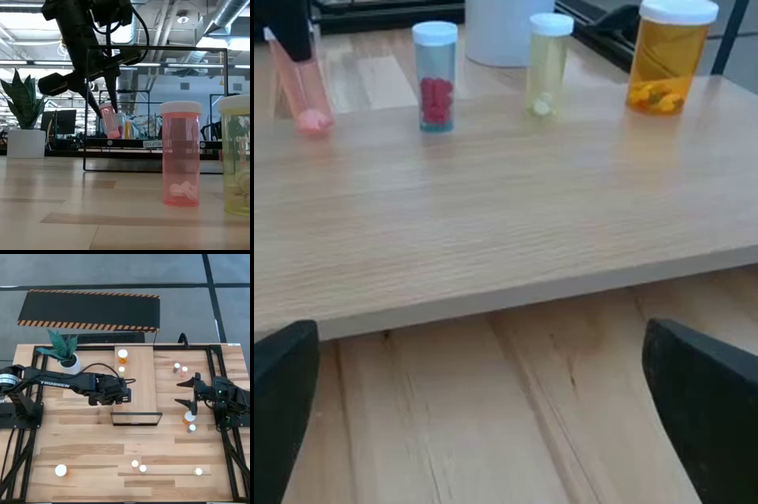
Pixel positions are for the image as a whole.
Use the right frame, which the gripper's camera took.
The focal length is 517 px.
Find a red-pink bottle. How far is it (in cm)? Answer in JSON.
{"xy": [434, 75], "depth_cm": 32.8}
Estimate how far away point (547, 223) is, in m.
0.275
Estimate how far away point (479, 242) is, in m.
0.262
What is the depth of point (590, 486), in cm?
21.3
